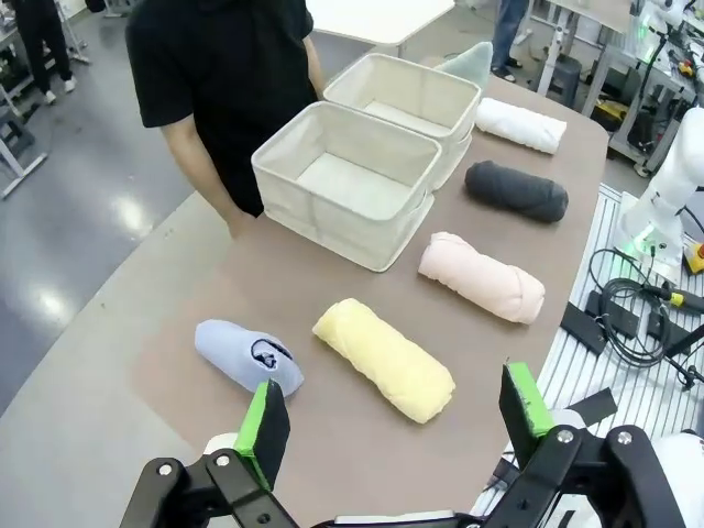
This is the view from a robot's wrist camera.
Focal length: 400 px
In terms of distance to the camera, between the spot at <411, 276> and the spot at <515, 97> the larger belongs to the spot at <515, 97>.
Measured point to point, the spot at <344, 289> and the spot at <515, 97> are 75 centimetres apart.
The spot at <350, 147> lies at roughly 80 centimetres from the camera.
In terms of distance to the camera, between the spot at <168, 448> and the spot at <591, 202> the larger belongs to the spot at <168, 448>.
Out of the spot at <344, 289> and the spot at <382, 487>, the one further from the camera is the spot at <344, 289>.
Going straight from the spot at <591, 202> to the spot at <350, 147> covers 55 centimetres.
